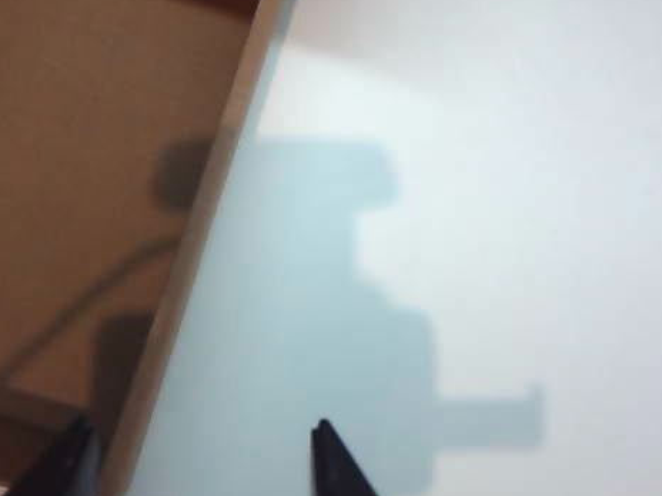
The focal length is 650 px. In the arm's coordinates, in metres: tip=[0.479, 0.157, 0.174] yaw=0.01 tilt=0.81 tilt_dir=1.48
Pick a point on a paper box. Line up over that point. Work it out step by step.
Paper box: pixel (20, 138)
Where the gripper would land: (203, 396)
Error right in the image ≈ -0.070 m
Error up in the image ≈ 0.089 m
Image right, in the arm's axes = (cos(yaw), sin(yaw)) = (cos(0.01), sin(0.01)) = (1.000, 0.010)
Image up, in the arm's axes = (-sin(yaw), cos(yaw)) = (-0.010, 1.000)
Move = error right × image right + error up × image up = -0.070 × (1.000, 0.010) + 0.089 × (-0.010, 1.000) = (-0.071, 0.088) m
Goal = tip + move = (0.479, 0.157) + (-0.071, 0.088) = (0.408, 0.245) m
Distance to move = √((-0.071)² + 0.088²) = 0.113 m
Lined up before moving (within 0.02 m)? 0.113 ≥ 0.02, so no
